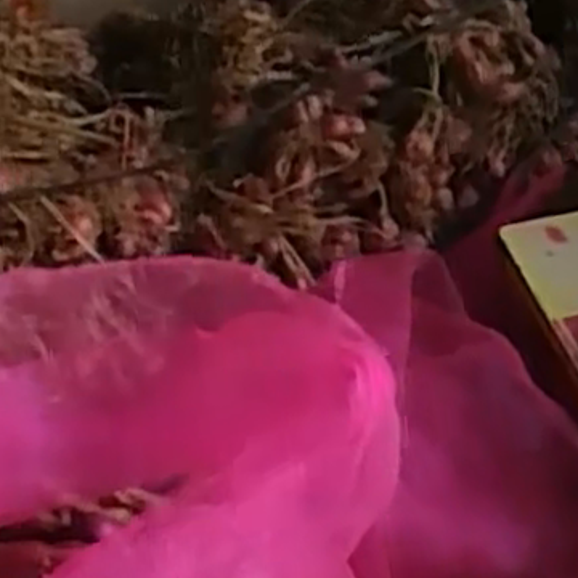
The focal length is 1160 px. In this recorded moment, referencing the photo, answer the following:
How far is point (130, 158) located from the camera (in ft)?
3.378

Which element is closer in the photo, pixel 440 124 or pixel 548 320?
pixel 548 320

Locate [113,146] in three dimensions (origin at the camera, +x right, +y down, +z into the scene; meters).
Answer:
(-0.154, -0.125, 1.033)

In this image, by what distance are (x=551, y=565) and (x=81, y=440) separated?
0.362m

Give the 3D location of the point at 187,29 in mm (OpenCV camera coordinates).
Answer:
(-94, -241, 1084)

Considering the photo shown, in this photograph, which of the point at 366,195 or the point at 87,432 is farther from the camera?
the point at 366,195

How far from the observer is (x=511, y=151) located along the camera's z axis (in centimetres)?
109.2

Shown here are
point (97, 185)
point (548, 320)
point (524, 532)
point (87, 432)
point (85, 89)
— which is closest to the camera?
point (87, 432)

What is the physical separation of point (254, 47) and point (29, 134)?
8.52 inches

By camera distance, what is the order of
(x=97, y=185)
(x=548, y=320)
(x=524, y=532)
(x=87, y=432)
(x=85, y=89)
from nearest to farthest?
1. (x=87, y=432)
2. (x=524, y=532)
3. (x=548, y=320)
4. (x=97, y=185)
5. (x=85, y=89)

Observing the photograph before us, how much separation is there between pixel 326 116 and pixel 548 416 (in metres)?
0.348

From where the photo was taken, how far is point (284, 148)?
1026 mm

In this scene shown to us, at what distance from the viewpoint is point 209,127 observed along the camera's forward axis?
3.528ft

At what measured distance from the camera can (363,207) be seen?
1058 mm

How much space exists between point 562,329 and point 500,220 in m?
0.146

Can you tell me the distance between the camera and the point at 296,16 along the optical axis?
3.757 feet

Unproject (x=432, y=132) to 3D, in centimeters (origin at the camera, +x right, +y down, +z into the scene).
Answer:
(12.8, -14.0, 103.2)

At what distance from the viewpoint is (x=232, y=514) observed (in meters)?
0.439

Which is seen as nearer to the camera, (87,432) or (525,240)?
(87,432)

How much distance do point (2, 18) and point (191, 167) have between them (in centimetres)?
23.9

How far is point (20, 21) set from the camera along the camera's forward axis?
1.092 metres

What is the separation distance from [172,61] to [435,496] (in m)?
0.481

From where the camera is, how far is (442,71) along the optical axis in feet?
3.412
